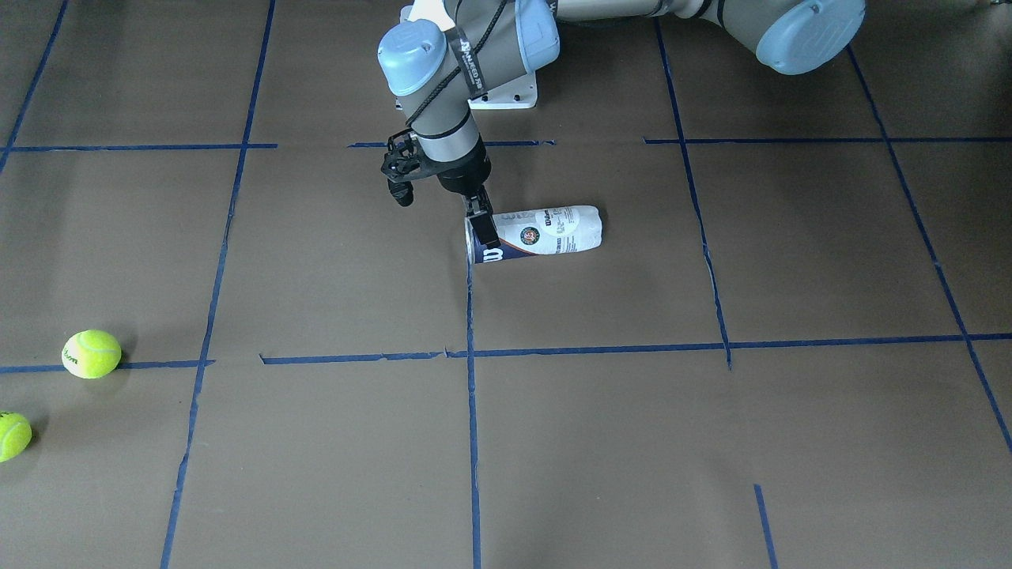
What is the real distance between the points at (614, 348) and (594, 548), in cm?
28.5
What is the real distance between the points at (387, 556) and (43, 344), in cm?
60.3
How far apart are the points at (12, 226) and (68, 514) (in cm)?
48.3
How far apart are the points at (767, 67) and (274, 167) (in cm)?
98.0
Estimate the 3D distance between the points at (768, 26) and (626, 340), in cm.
46.4
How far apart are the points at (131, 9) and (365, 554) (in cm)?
112.6
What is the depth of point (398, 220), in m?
0.920
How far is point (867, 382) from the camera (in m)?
0.845
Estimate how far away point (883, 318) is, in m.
0.889
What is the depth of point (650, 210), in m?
0.957
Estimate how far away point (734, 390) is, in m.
0.829
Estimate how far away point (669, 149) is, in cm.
101.1
